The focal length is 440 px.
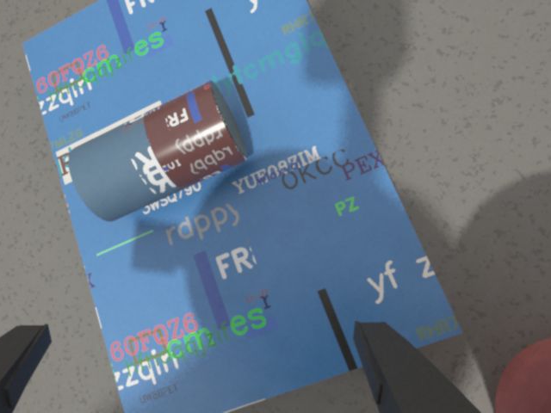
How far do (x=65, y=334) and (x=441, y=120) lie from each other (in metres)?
0.195

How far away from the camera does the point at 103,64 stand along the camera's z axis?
0.662 feet

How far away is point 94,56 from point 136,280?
0.108 metres

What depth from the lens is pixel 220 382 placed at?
0.170 m

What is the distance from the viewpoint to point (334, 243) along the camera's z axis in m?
0.170

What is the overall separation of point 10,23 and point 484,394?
0.964ft

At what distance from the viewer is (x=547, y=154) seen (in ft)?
0.587

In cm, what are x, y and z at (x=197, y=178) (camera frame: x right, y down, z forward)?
(-2.9, -1.1, 16.5)

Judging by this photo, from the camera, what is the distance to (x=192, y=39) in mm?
195

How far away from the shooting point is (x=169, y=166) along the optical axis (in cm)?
15.7

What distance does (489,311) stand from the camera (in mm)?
174

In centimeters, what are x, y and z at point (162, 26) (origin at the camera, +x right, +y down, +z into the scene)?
(-5.2, -8.2, 19.9)

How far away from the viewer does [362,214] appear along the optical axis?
6.68 inches

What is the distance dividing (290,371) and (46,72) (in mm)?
177

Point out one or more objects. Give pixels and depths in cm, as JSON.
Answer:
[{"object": "book", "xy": [244, 236], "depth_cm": 17.7}, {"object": "battery", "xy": [157, 153], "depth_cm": 15.5}]
